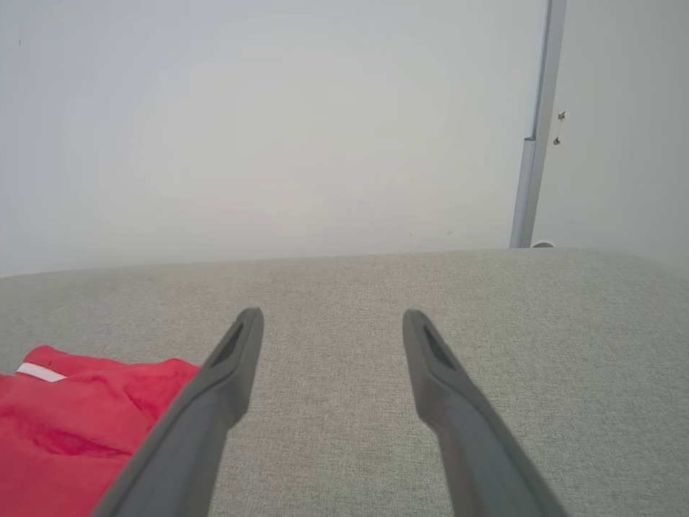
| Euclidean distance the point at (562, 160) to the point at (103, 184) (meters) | 0.780 |
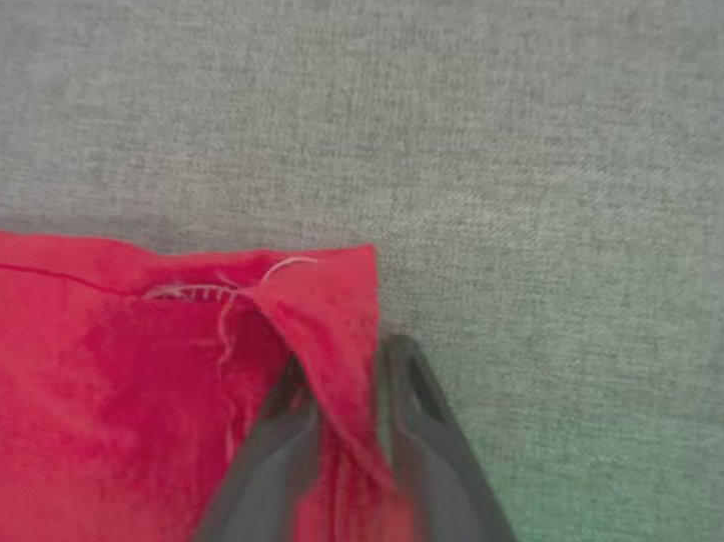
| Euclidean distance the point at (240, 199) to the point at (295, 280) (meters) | 0.026 |
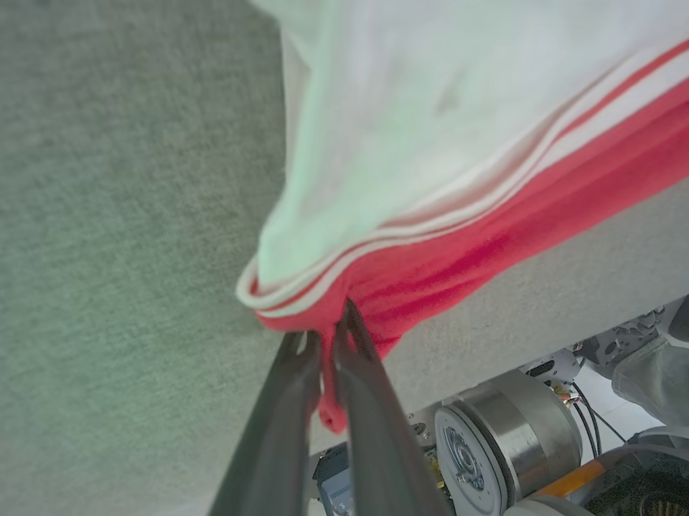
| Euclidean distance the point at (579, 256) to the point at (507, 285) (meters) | 0.033 |
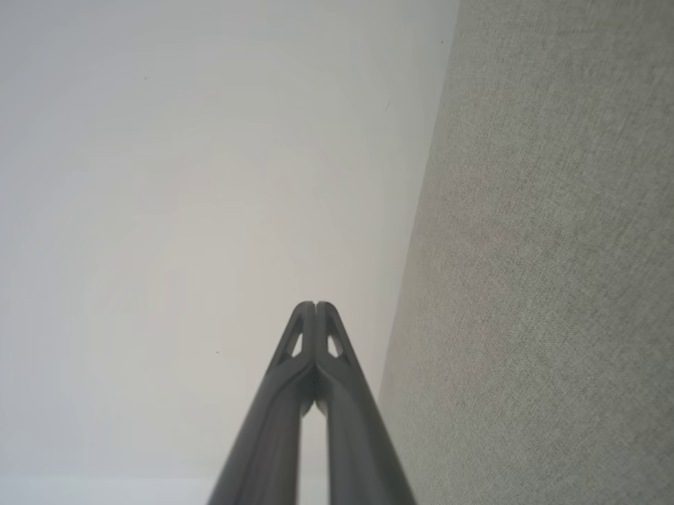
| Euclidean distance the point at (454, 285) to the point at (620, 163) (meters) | 0.159 |
